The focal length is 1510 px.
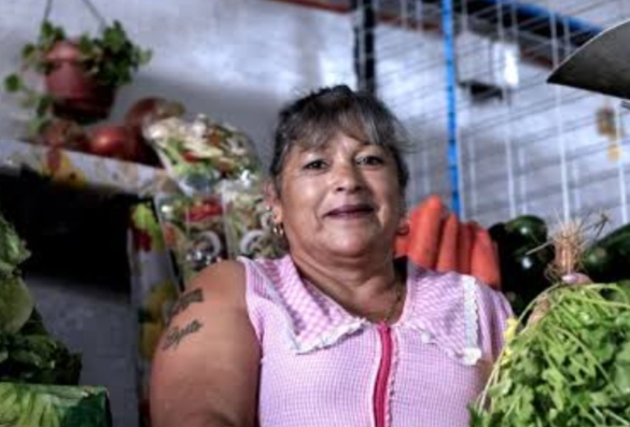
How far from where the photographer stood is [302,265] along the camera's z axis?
108 inches

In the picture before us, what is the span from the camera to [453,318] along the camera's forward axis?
104 inches

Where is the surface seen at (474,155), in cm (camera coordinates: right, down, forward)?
(52, -19, 489)

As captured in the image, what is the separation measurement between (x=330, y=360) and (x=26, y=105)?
69.0 inches

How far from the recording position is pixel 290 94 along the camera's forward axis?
15.3 ft

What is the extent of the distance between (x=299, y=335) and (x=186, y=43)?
6.76 ft

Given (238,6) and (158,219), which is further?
(238,6)

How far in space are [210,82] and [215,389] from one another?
2.14m

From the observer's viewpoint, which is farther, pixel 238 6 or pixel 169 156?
pixel 238 6

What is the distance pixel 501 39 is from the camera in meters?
4.69

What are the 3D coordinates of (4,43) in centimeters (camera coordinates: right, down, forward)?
(-81, -45, 401)

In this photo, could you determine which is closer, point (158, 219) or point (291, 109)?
point (291, 109)

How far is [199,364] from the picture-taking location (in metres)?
2.47

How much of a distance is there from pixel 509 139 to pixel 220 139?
52.1 inches

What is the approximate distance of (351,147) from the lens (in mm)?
2665

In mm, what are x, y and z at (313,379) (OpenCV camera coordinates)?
(-2, 269, 2446)

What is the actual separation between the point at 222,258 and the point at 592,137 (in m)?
2.16

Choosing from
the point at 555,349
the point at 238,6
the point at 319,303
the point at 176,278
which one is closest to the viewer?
the point at 555,349

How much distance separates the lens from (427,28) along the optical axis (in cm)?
488

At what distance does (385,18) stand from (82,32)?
3.82 feet

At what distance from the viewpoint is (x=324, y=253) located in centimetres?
267

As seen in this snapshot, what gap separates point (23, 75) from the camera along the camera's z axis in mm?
4010

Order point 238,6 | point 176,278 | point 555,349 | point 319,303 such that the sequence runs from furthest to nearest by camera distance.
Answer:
1. point 238,6
2. point 176,278
3. point 319,303
4. point 555,349
